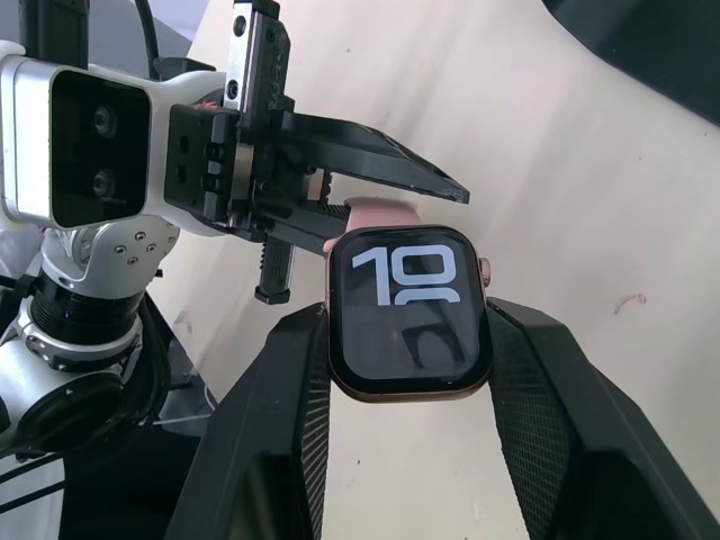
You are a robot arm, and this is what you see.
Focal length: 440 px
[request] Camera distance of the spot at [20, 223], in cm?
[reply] around 12.6 cm
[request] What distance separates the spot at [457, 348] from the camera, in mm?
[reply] around 88 mm
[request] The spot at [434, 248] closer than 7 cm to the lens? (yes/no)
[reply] no
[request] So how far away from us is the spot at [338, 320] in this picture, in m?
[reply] around 0.093 m
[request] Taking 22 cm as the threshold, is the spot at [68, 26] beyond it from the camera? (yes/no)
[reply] no
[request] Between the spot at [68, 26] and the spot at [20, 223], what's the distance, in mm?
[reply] around 63 mm
